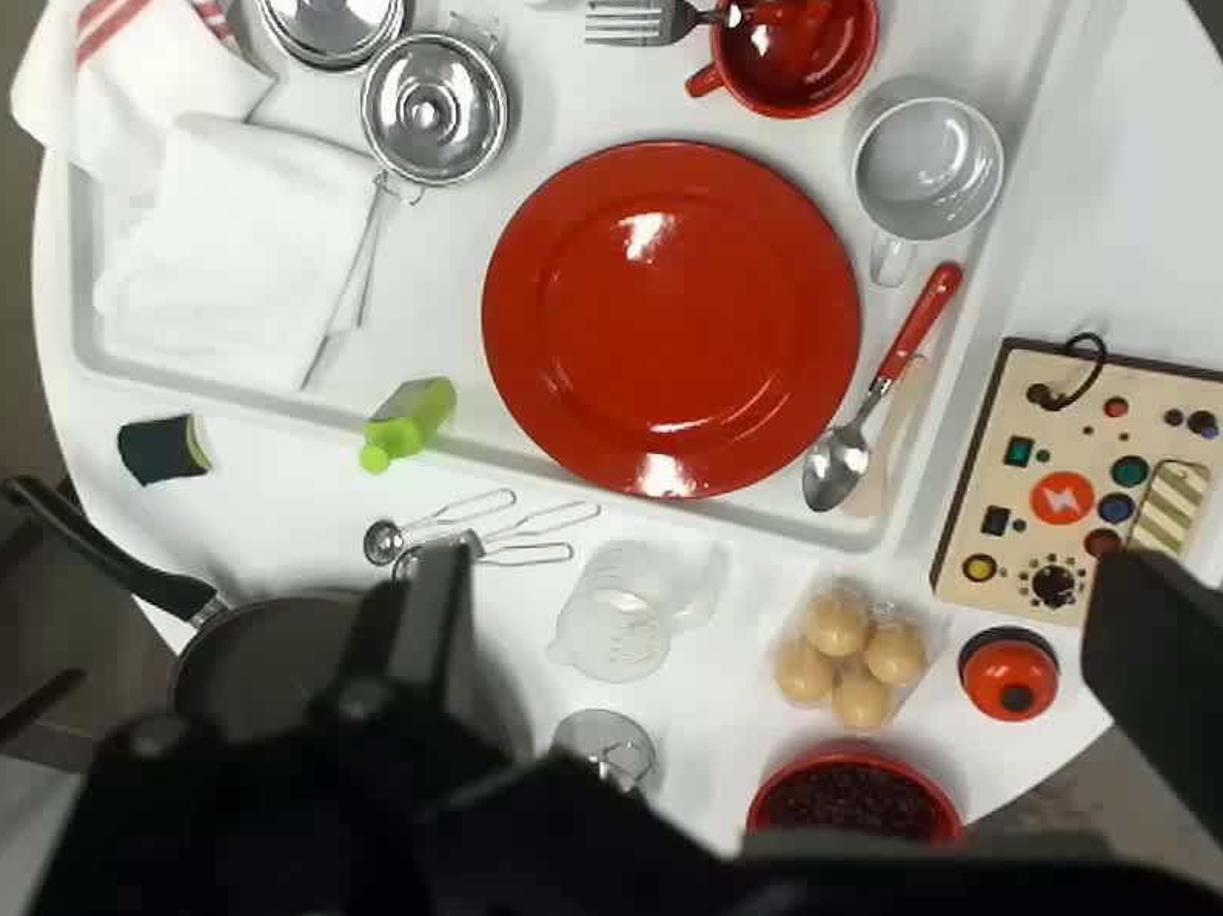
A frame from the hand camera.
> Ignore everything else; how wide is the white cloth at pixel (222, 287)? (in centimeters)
16.0 centimeters
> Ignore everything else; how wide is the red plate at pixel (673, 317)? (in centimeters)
25.6 centimeters
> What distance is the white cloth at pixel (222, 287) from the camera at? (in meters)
0.804 meters
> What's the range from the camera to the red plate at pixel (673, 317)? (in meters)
0.775 meters
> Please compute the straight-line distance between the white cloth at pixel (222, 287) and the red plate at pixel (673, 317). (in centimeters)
32.1 centimeters
